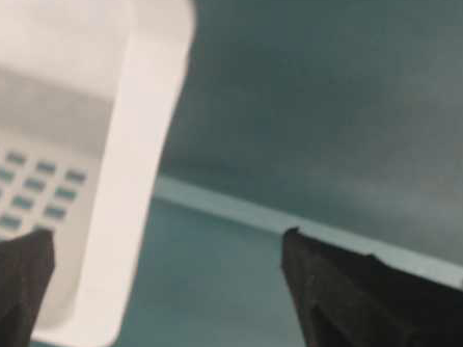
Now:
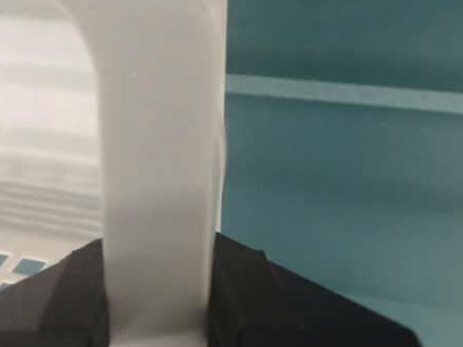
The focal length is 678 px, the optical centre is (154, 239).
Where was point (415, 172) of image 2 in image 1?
[271, 297]
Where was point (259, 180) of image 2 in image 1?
hidden
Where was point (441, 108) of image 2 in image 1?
[311, 236]
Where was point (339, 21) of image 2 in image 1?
[210, 117]
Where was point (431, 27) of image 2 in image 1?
[314, 147]
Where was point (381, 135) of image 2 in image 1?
[239, 251]
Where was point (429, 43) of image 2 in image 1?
[309, 164]
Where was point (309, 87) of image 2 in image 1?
[164, 183]
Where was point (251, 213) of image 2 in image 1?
hidden
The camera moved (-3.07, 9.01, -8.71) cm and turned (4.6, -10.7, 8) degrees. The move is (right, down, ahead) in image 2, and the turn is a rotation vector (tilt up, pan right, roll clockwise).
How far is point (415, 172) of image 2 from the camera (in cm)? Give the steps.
Same point in image 1: (271, 297)
Lens distortion: small
Corrected for the turn = (271, 297) rotated by (-4.6, 10.7, -8) degrees = (420, 330)
Shift in y = 330 - 172 = 158 px
Pixels from centre = 330 - 239 = 91 px
Depth = (focal length * move down - pixels from centre * move ahead) / shift = (678 * 9.01 - 91 * (-8.71)) / 158 = (6108.78 - (-792.61)) / 158 = 6901.39 / 158 = 43.7 cm
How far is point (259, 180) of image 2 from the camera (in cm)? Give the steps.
Same point in image 1: hidden, so can't triangulate
Estimated depth ~ 47.2 cm
